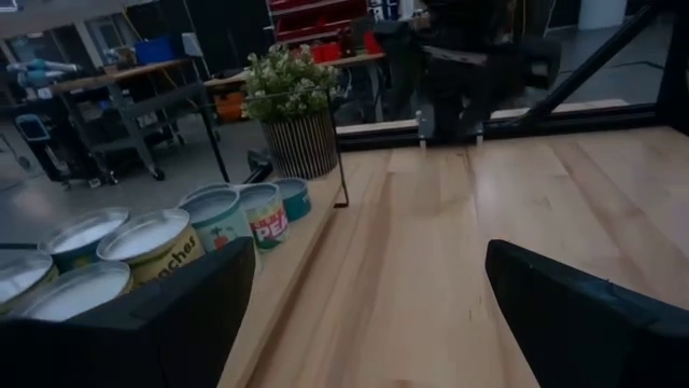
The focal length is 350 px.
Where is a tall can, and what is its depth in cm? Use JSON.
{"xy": [262, 201], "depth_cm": 38.9}
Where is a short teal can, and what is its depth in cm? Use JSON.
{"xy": [293, 186], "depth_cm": 46.4}
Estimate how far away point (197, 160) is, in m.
3.610
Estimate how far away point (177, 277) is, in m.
0.075
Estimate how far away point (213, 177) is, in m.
3.105
